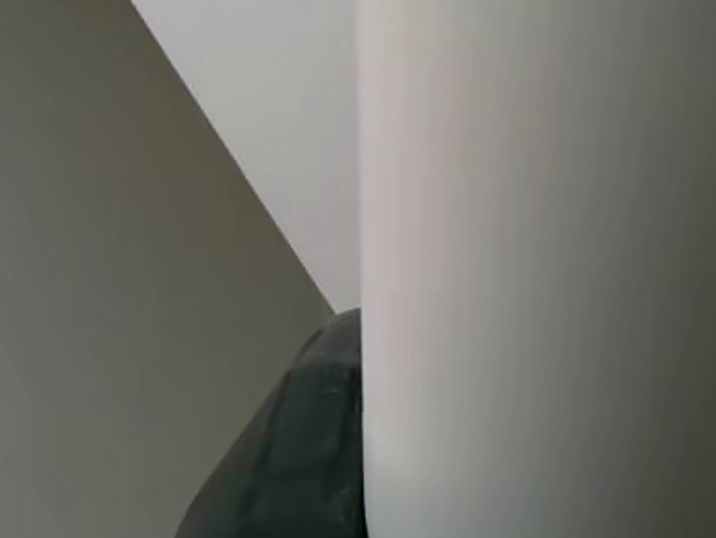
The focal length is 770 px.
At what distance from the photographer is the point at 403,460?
0.057 m

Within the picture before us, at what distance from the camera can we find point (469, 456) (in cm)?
5.4

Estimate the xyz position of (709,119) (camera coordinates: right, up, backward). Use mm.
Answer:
(25, 11, -51)

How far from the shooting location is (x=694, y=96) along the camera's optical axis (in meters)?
0.050

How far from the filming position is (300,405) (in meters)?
0.067

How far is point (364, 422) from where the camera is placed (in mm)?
62

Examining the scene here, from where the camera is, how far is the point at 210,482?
6.6 cm

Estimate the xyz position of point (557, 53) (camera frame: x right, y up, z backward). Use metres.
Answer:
(0.014, 0.015, -0.051)

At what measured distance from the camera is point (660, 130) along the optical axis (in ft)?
0.169

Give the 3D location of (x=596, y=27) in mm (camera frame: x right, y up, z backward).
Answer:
(16, 16, -50)

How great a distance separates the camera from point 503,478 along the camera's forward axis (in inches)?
2.09

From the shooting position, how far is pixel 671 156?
5.2 cm
